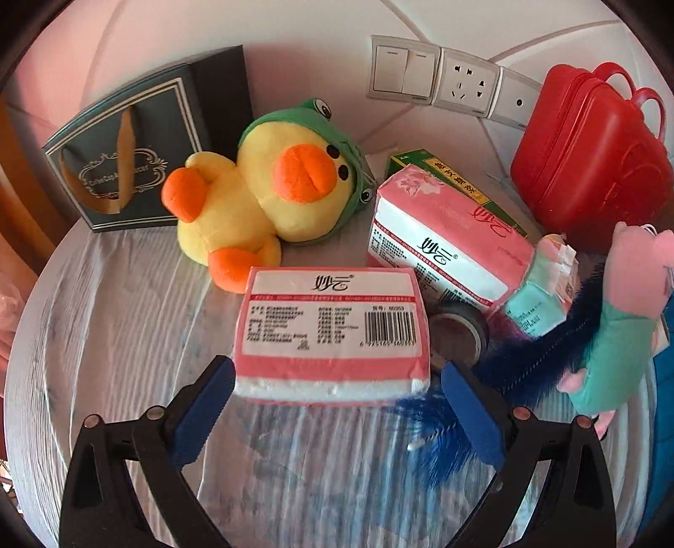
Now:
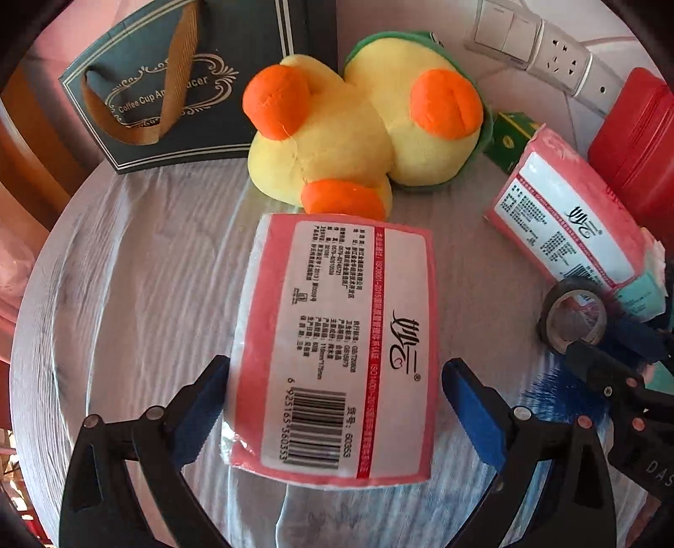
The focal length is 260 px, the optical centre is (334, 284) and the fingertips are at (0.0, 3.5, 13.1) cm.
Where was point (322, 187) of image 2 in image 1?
[217, 256]
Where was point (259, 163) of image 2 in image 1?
[182, 236]
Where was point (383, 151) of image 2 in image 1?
[262, 221]
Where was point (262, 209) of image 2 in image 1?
[192, 269]
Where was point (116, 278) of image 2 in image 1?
[93, 320]
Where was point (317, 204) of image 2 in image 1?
[215, 269]
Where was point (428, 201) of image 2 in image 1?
[319, 249]
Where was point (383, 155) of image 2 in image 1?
[263, 224]
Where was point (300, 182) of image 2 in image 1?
[206, 252]
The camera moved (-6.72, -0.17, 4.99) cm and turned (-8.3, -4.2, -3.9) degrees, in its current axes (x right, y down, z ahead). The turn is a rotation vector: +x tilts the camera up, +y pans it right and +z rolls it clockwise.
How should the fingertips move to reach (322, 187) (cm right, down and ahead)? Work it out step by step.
Match in image 1: (217, 256)
Lens distortion: too large to triangulate
Estimated depth: about 13.7 cm
Right of the camera: about -0.7 cm
Down from the camera: about -5.4 cm
From the fingertips = (right, down, depth) - fingertips = (-0.7, -5.4, 13.7) - (0.0, 3.5, 13.1) = (-0.7, -8.9, 0.6) cm
Between the fingers? no
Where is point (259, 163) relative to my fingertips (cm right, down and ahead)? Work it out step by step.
Match in image 1: (182, 236)
Lens distortion: too large to triangulate
Estimated depth: about 14.7 cm
Right of the camera: about -4.8 cm
Down from the camera: about -7.7 cm
From the fingertips = (right, down, depth) - fingertips = (-4.8, -7.7, 14.7) - (0.0, 3.5, 13.1) = (-4.8, -11.2, 1.6) cm
Between the fingers? no
